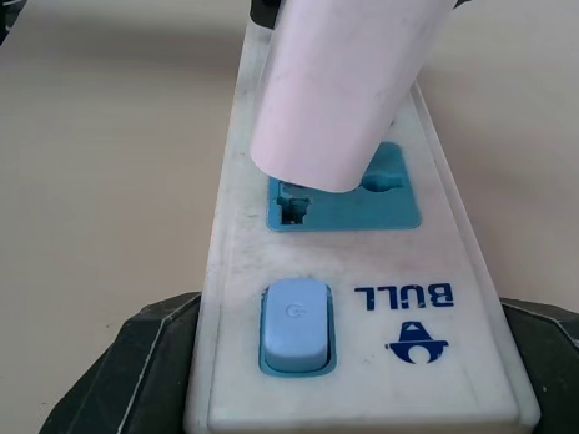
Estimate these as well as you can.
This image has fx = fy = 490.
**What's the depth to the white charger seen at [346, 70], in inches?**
3 in.

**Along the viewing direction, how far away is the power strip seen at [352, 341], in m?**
0.08 m.

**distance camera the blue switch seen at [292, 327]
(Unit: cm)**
8 cm.

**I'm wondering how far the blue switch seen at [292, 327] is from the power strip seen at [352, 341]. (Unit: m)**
0.01 m.

